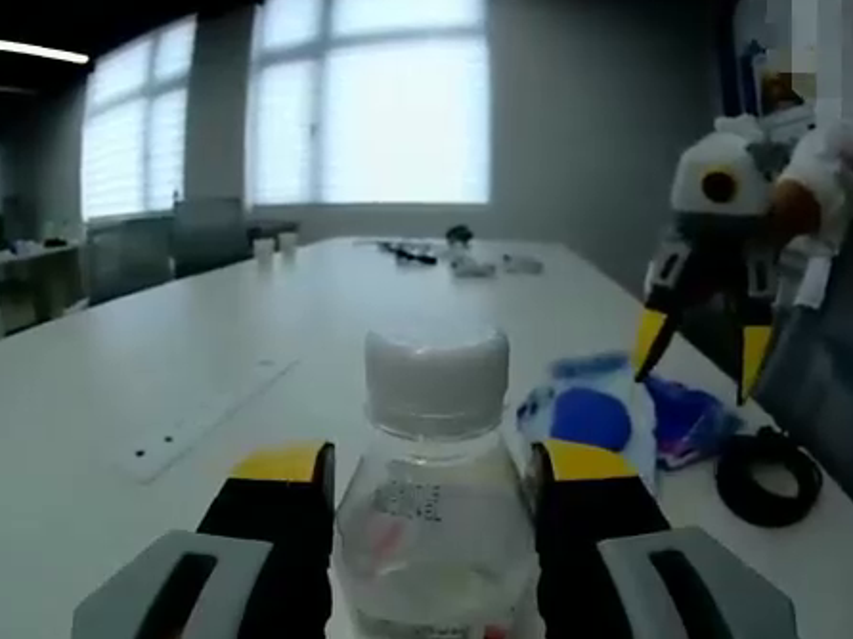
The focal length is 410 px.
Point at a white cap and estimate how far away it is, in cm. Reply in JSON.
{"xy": [437, 385], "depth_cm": 8.1}
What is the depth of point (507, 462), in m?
0.089
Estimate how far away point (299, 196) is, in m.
2.732
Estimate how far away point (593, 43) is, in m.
2.116
